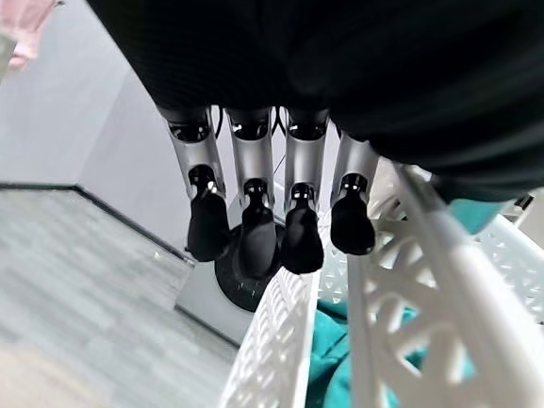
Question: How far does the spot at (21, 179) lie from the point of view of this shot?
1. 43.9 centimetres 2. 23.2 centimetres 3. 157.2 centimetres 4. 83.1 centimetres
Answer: 3.

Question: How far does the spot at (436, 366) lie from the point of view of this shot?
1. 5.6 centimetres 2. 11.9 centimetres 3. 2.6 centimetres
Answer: 1.

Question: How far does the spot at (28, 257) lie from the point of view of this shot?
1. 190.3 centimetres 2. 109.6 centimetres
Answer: 2.

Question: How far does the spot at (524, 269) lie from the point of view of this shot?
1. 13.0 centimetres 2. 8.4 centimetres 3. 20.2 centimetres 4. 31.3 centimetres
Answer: 3.

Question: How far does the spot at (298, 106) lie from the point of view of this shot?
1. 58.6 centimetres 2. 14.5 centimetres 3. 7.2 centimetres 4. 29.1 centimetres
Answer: 3.

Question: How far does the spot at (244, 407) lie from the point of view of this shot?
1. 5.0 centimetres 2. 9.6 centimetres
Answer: 2.

